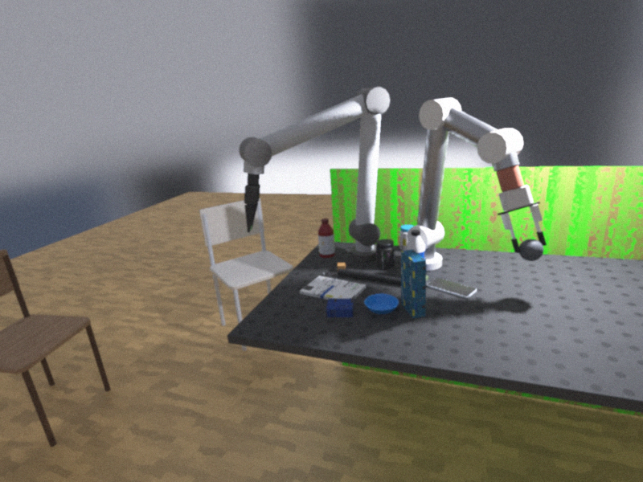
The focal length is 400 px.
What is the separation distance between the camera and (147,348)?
264.6cm

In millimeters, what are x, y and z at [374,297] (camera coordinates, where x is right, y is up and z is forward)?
(169, -179, 1270)

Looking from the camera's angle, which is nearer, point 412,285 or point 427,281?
point 412,285

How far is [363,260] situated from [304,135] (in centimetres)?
53.7

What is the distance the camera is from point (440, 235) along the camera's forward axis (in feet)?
4.82

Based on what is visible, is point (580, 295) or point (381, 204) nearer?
point (580, 295)

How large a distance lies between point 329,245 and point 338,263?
5.62 inches

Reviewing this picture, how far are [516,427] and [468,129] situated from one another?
1.41 meters

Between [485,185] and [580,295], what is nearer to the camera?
[580,295]

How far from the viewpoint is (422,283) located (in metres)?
1.15

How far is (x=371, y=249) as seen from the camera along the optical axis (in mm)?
1605

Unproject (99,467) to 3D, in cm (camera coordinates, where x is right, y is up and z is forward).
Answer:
(-99.0, -100.8, 179.0)

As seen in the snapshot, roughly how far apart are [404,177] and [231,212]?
129.5 centimetres

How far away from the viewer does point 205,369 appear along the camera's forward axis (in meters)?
2.39

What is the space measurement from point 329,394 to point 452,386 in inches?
25.43

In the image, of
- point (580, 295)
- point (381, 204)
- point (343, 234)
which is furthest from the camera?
point (343, 234)

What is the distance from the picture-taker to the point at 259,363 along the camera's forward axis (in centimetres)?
240.8

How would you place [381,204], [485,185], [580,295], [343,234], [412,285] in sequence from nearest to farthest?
1. [412,285]
2. [580,295]
3. [485,185]
4. [381,204]
5. [343,234]

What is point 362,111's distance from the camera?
1417mm

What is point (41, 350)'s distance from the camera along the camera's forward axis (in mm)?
1871

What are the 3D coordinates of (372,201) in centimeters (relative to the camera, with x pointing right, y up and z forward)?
(19.5, 15.2, 153.8)

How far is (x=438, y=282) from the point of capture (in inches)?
53.77

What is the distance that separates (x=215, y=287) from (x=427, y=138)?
6.190ft
